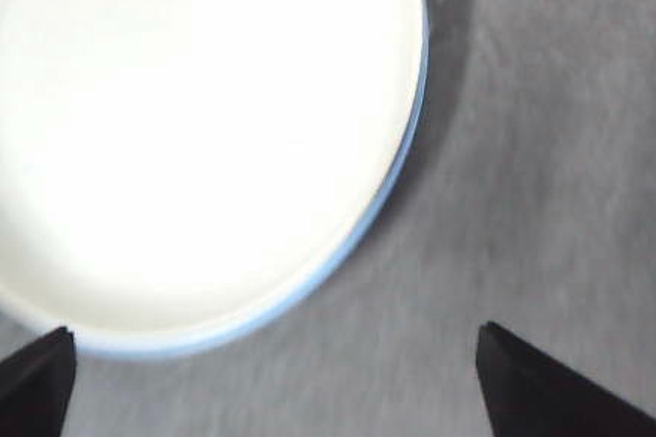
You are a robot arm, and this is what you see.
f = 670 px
[request] The white plate at (172,68): which way does the blue plate at (300,172) have to move to get there, right or left?
[reply] left
[request] In the image, is the blue plate at (300,172) down or up with respect to the white plate at (172,68)?
[reply] down
